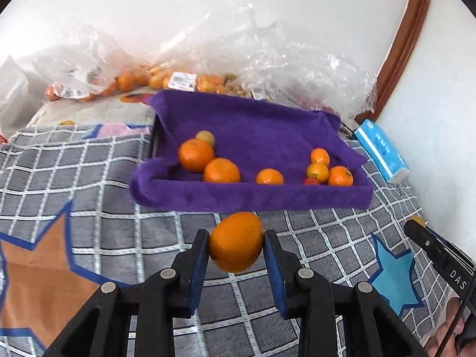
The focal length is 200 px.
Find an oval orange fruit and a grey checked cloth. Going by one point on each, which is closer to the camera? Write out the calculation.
Oval orange fruit: pixel (220, 170), depth ≈ 21.0 cm
Grey checked cloth: pixel (236, 337), depth ≈ 13.0 cm
Depths: 13.0 < 21.0
Answer: grey checked cloth
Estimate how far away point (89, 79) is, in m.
0.216
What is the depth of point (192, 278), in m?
0.076
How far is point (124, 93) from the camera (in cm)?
32.3
